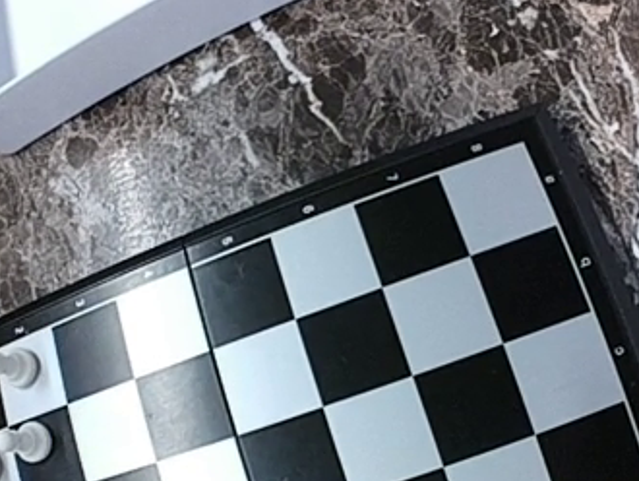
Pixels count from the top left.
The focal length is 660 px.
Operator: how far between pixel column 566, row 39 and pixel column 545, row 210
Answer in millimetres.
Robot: approx. 83 mm
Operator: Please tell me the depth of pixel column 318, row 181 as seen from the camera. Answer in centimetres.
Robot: approx. 24.1 cm
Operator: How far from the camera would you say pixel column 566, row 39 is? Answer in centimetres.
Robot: approx. 25.1 cm
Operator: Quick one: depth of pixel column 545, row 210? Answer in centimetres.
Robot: approx. 21.8 cm
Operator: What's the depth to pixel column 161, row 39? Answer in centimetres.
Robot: approx. 27.2 cm
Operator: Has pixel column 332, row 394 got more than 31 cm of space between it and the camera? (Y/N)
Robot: N
